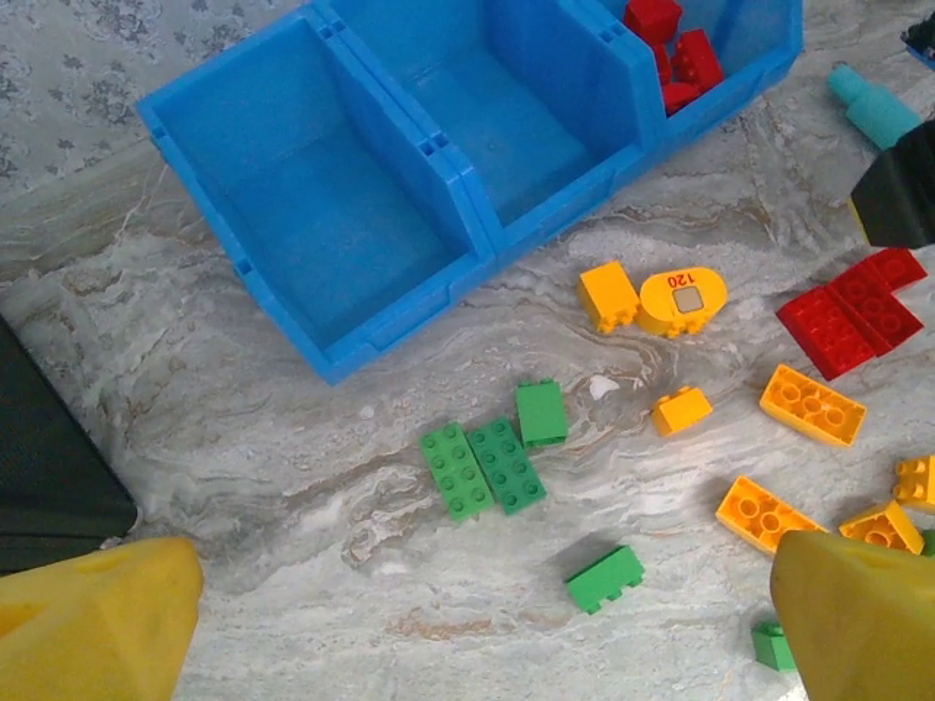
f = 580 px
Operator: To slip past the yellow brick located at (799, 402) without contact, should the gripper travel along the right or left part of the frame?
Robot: left
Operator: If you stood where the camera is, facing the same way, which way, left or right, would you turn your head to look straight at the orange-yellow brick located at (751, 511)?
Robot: right
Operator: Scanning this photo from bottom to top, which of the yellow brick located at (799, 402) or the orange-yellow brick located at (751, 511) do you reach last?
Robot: the yellow brick
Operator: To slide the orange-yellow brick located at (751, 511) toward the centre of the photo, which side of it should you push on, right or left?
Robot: right
